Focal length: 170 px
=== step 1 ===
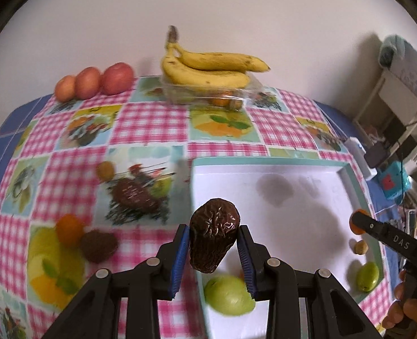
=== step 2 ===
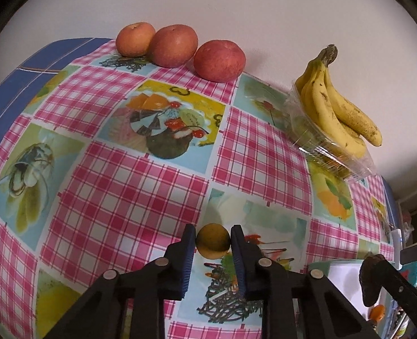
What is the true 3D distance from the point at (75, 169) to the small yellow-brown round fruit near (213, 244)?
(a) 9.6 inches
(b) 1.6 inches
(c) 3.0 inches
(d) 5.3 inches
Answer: d
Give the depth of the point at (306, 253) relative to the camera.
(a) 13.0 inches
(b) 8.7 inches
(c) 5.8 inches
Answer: c
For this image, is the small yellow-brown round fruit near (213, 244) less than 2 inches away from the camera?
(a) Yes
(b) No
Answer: b
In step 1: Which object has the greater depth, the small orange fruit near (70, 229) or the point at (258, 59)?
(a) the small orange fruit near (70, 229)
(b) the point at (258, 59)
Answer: b
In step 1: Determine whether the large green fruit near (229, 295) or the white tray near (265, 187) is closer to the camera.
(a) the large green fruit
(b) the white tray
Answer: a
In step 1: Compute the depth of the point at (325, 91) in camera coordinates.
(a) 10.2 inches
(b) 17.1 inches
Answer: b
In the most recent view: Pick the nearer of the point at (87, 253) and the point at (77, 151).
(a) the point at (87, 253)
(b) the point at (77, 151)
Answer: a
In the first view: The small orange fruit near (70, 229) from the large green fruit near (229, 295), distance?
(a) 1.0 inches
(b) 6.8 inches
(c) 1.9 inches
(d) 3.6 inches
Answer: b
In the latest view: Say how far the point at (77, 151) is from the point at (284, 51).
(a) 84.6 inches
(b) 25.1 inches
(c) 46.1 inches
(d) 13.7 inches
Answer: d
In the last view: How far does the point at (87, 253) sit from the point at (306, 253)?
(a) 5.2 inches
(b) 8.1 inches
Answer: b
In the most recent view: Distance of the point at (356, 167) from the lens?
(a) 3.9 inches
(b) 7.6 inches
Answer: b
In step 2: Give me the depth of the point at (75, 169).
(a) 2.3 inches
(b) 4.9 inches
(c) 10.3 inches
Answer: b
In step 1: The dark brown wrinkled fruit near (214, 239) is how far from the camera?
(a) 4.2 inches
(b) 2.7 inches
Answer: a
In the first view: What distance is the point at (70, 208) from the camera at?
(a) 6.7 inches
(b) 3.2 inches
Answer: a
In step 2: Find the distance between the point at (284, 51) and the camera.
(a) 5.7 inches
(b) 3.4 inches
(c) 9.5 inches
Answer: c
